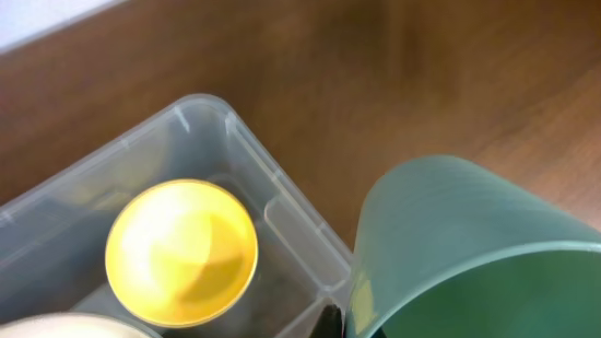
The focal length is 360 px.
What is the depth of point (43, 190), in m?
0.230
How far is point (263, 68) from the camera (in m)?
0.431
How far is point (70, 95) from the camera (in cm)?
38.1
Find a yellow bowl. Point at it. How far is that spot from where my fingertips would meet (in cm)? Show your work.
Where the fingertips would meet: pixel (347, 323), depth ≈ 9.5 cm
Yellow bowl: pixel (180, 256), depth ≈ 33.3 cm
Ahead = object depth - fingertip depth = 33.3 - 9.5 = 23.8 cm
Right of the fingertips ≈ -16.0 cm
Down from the fingertips ≈ 2.2 cm
Distance = √(ahead² + right² + down²) = √(23.8² + (-16.0)² + 2.2²) = 28.8 cm
